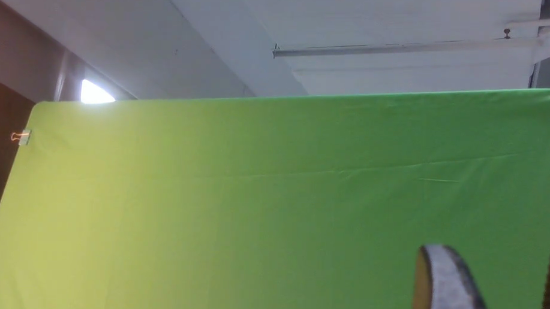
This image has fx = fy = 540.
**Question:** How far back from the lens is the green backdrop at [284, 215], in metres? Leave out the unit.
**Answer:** 0.86

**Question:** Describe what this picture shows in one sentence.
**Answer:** A large green sheet with a clip at its upper left corner fills most of the view, with a pale ceiling and a pipe above it and a blurry grey and yellowish-brown finger-like object at the lower right.

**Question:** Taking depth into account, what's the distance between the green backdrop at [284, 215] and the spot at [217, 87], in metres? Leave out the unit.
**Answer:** 2.86

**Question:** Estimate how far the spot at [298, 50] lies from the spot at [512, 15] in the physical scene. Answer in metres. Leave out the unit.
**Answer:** 1.19

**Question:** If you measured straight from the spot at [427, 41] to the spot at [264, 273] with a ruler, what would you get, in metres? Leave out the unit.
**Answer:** 2.35

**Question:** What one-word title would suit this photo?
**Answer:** Backdrop

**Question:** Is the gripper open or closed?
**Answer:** Can't tell from this view

